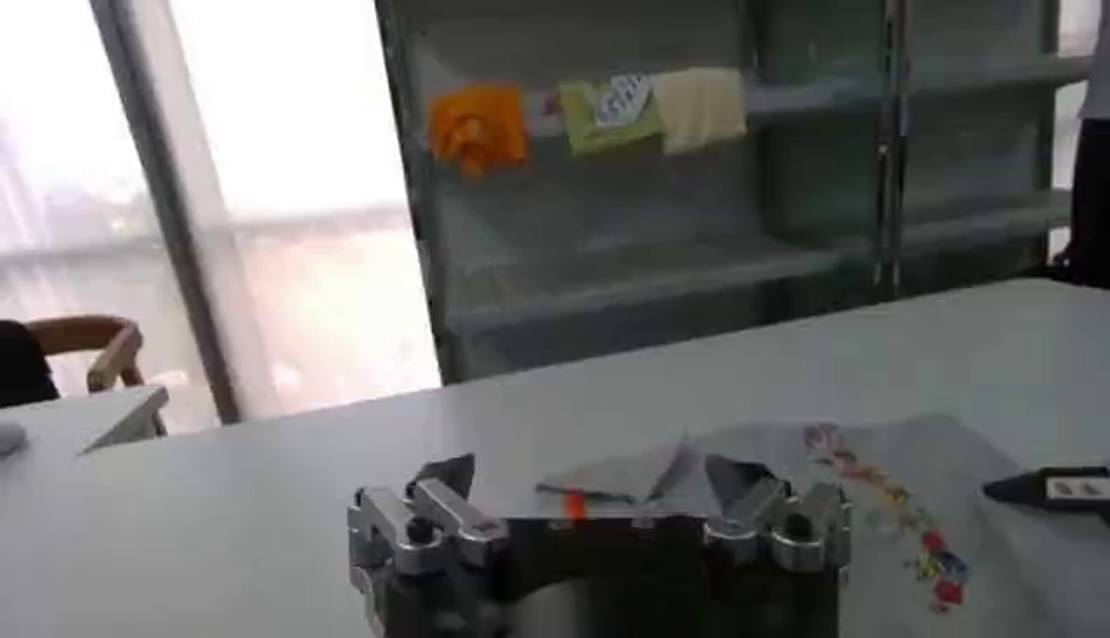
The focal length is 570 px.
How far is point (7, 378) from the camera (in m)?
1.370
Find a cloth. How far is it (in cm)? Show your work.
Location: (699, 94)
Edge pixels: (694, 68), (707, 145)
Size in pixels = √((707 − 694)² + (145 − 68)²) = 78 px
True size ≈ 15.5 cm
Distance = focal length × true size ÷ size in pixels = 570 × 15.5 ÷ 78 = 113.3 cm
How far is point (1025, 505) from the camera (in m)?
0.286
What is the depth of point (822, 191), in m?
1.350
